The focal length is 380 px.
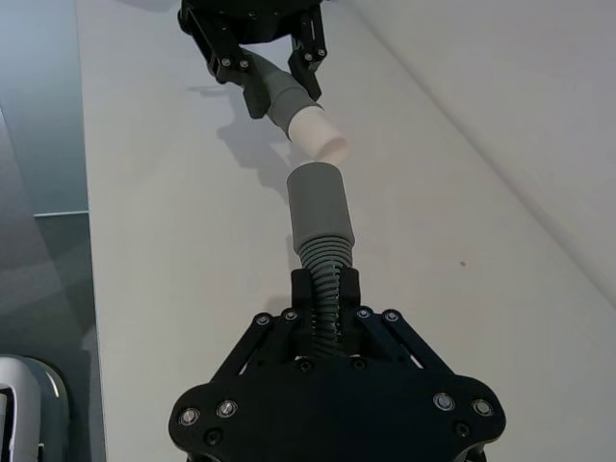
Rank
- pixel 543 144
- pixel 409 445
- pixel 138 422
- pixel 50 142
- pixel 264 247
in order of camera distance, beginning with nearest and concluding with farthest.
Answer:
pixel 409 445 < pixel 138 422 < pixel 264 247 < pixel 543 144 < pixel 50 142

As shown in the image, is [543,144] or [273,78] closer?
[273,78]

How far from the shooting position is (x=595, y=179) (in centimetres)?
37.4

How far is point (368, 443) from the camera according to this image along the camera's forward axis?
0.300ft

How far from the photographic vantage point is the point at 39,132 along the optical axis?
0.909 meters

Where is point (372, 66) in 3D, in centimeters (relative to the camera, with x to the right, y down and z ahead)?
(9.2, -23.9, 55.0)

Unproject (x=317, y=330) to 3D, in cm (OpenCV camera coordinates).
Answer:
(0.3, 4.0, 15.3)

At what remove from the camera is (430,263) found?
1.088 feet

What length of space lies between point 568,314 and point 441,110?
1.016ft

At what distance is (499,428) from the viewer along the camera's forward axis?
0.311 ft

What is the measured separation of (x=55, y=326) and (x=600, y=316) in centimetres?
103.1

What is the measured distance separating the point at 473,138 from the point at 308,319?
0.432 metres

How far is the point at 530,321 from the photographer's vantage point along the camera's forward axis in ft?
1.008

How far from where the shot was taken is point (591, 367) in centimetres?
28.8

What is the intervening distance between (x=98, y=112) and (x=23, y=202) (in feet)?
3.057

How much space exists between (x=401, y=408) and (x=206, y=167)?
28.2 centimetres

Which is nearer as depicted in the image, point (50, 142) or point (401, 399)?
point (401, 399)

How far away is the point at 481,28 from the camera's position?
0.463 meters

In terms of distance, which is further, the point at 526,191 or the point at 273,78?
the point at 526,191

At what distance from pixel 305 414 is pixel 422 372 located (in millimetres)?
37

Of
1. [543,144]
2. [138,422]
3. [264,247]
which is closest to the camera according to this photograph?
[138,422]

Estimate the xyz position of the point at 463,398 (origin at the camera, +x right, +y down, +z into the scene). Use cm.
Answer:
(4.3, 4.7, 10.4)

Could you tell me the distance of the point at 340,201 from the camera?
18.3cm
